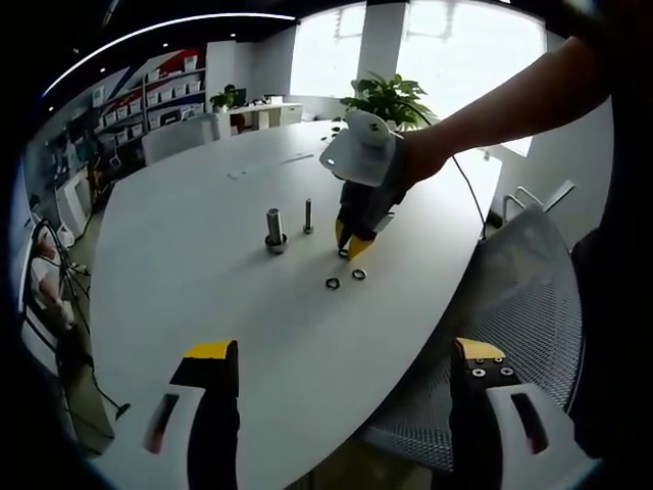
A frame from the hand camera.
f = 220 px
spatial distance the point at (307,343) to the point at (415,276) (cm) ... 19
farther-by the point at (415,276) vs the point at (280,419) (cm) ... 16
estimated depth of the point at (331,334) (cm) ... 23
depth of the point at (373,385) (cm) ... 19
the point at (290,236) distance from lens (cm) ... 36
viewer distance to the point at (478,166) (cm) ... 97
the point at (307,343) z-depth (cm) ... 22
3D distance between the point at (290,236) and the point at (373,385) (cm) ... 26
